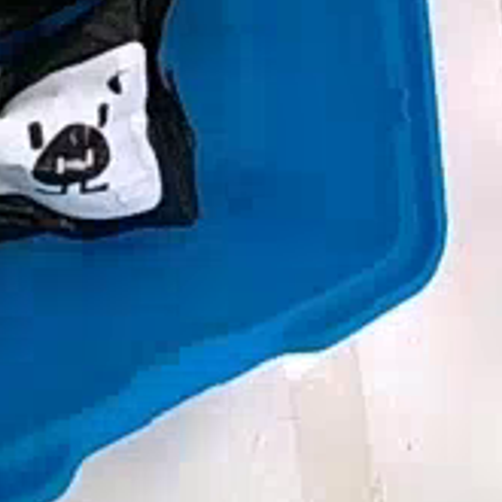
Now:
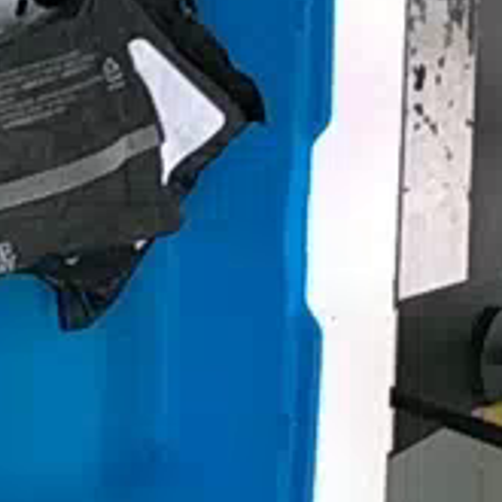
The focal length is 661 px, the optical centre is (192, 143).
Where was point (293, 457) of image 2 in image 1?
[422, 120]
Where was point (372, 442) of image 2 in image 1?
out of view
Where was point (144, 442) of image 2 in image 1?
[248, 162]
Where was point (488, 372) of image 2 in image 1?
out of view
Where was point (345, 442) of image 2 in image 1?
[475, 178]
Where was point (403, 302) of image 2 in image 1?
out of view
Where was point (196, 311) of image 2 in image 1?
out of view
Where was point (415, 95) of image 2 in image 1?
out of view
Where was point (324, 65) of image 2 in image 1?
out of view
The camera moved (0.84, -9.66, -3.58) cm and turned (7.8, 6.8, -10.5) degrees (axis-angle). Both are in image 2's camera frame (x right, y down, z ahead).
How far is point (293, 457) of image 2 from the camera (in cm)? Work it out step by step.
Match in image 1: (422, 120)
Lens distortion: small
With the camera's turn undone = (422, 120) rotated by (-7.8, -6.8, 10.5) degrees = (331, 243)
Parallax in y = 243 - 457 = -214 px
Pixels from centre = 243 - 143 = 100 px
Depth = (focal length * move down - pixels from centre * move ahead) / parallax = (661 * (-9.66) - 100 * (-3.58)) / (-214) = (-6385.26 - (-358)) / (-214) = -6027.26 / (-214) = 28.2 cm
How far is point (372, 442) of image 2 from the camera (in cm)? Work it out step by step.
Match in image 1: out of view, so can't triangulate
Estimated depth ~ 44.5 cm
